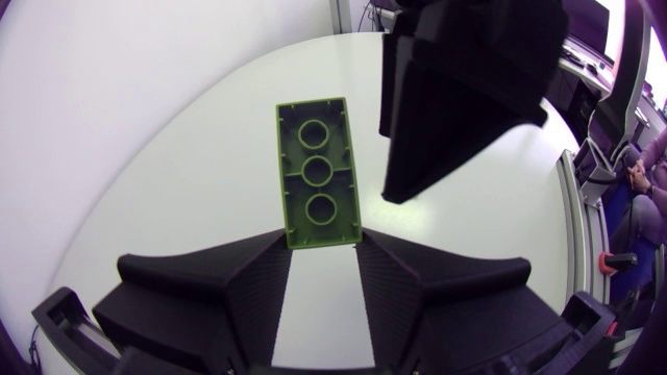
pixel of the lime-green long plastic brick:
(317, 171)
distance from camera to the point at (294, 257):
261 mm
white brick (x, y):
not in frame
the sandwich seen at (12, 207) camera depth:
can't see any sandwich
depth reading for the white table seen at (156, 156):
439 mm
